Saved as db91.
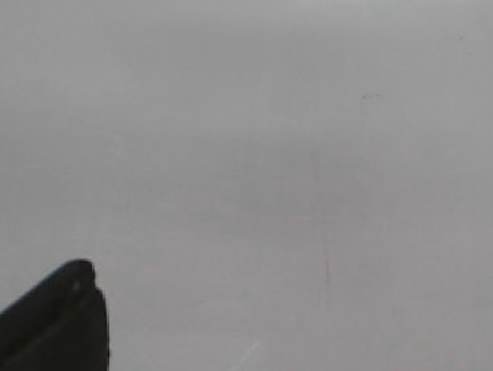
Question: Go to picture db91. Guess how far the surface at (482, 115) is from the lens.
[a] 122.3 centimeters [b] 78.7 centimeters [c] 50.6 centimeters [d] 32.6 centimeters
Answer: [d] 32.6 centimeters

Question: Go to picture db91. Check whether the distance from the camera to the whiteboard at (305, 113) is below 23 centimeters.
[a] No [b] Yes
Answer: [a] No

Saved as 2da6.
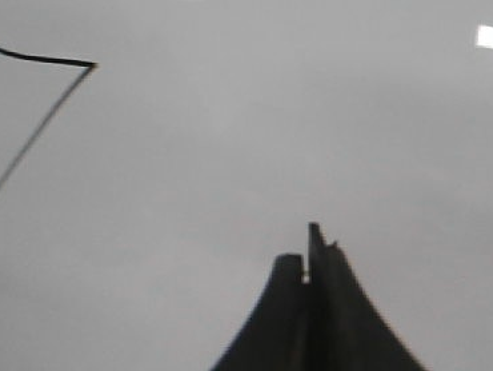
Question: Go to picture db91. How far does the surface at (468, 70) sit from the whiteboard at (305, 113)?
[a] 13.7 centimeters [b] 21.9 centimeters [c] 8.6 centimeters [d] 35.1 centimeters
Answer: [c] 8.6 centimeters

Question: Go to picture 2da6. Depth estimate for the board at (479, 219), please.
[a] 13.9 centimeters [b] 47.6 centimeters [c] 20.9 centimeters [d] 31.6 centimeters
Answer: [d] 31.6 centimeters

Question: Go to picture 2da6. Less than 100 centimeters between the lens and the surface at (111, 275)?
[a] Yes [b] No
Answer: [a] Yes

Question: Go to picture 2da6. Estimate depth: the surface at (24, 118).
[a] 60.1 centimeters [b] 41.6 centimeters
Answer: [b] 41.6 centimeters

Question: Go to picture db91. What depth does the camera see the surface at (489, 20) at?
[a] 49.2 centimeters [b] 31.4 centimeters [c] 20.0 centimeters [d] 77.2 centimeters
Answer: [b] 31.4 centimeters

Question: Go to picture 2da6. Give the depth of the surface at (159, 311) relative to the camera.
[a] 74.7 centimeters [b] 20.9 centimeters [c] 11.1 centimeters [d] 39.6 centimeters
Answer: [d] 39.6 centimeters

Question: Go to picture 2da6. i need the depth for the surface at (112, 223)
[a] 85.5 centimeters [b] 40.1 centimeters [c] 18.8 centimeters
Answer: [b] 40.1 centimeters

